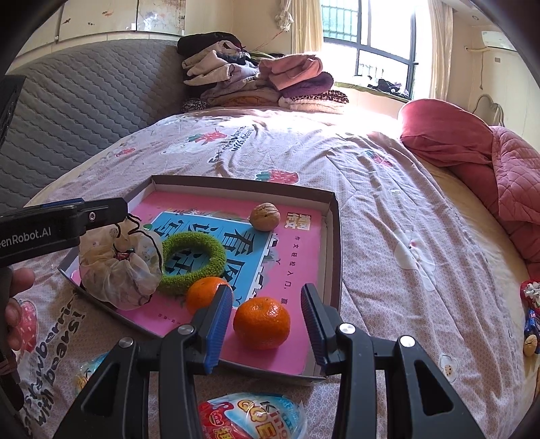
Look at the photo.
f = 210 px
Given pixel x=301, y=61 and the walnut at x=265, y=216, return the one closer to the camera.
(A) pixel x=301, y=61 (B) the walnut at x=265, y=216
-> B
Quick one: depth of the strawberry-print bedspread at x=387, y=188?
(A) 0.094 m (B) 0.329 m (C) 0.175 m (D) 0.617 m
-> B
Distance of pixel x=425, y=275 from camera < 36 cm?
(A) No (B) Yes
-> B
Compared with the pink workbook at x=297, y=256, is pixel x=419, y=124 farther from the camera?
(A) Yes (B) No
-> A
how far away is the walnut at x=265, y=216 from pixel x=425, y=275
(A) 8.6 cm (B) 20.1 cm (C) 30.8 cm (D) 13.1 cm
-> B
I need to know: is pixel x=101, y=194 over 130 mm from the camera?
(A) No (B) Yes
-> B
